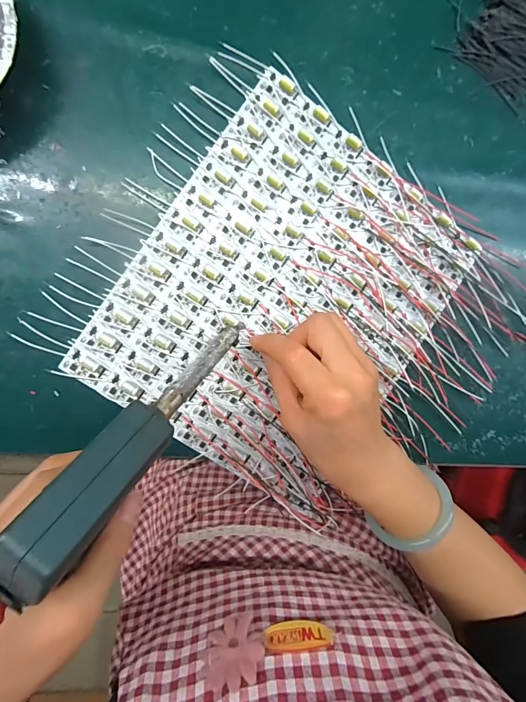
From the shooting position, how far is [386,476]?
25.7 centimetres

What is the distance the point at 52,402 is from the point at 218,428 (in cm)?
13.2

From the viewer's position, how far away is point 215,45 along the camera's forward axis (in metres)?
0.259

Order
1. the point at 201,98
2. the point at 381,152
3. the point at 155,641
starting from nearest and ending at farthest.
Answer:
the point at 155,641 → the point at 201,98 → the point at 381,152

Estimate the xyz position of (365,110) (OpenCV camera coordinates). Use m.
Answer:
(0.086, -0.204, 0.291)

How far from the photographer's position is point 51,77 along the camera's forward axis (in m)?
0.243

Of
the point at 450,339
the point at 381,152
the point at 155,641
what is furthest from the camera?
the point at 450,339

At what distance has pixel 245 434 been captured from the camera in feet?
1.002

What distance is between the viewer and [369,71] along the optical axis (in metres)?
0.287

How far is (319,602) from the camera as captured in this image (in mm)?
255

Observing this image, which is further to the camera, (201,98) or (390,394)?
(390,394)

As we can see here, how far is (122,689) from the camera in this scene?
0.213 meters

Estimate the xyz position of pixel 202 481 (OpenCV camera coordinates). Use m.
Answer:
(-0.067, 0.140, 0.402)

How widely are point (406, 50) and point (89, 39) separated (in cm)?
25.4

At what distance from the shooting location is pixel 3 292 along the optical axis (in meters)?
0.259

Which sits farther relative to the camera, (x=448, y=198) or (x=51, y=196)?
(x=448, y=198)

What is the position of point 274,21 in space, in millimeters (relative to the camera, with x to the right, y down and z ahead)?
(8, -260, 264)

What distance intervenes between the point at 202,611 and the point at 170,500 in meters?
0.170

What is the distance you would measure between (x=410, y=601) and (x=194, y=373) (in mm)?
341

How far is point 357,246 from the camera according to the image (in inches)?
11.86

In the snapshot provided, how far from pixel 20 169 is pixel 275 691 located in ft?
1.195

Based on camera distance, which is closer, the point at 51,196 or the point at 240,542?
the point at 51,196

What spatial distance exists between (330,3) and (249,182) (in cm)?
15.8
